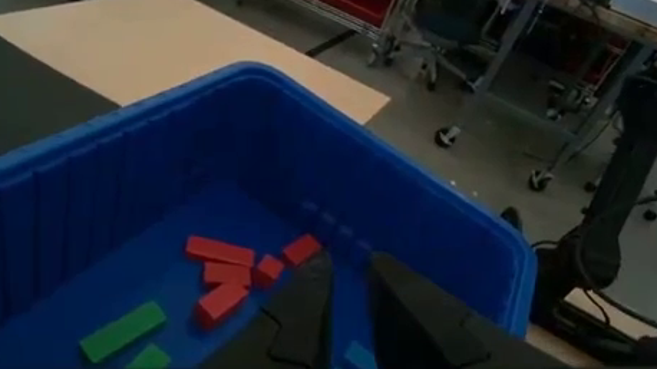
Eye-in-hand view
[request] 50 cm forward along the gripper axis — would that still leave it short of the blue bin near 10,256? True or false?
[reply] false
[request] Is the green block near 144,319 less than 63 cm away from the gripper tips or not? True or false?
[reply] true
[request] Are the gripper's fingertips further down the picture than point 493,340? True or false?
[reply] false
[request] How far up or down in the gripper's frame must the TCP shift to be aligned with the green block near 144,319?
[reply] down 24.7 cm
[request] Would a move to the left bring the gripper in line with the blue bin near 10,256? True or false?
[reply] true
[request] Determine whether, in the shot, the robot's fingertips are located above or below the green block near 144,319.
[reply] above
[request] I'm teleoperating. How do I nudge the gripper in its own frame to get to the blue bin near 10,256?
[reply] left 27.1 cm, down 13.6 cm and forward 26.0 cm
